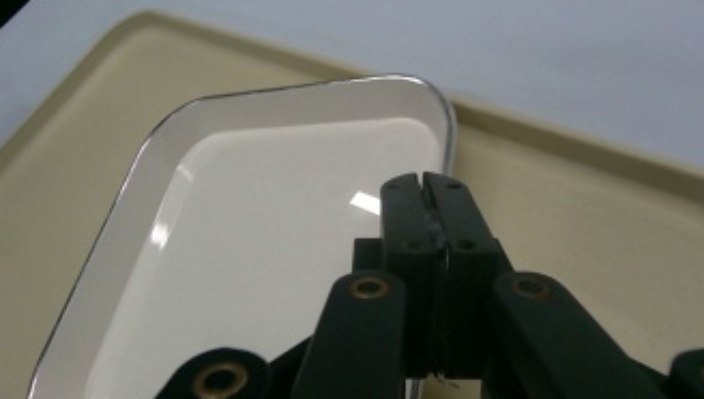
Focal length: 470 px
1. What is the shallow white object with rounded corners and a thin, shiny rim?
A white tray
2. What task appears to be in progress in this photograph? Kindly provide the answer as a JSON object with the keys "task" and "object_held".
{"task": "unclear; the gripper is positioned over a white tray with nothing visible in it", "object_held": null}
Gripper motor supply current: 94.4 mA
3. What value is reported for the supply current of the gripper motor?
The reported supply current of the gripper motor is 94.4 mA.
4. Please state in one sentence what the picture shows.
The picture shows a closed black gripper above an apparently empty white tray with a thin dark, shiny rim, which rests on a larger beige tray upon a pale surface.
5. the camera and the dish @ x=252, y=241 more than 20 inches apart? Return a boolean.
false
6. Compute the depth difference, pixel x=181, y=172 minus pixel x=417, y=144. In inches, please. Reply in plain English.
2.0 inches.
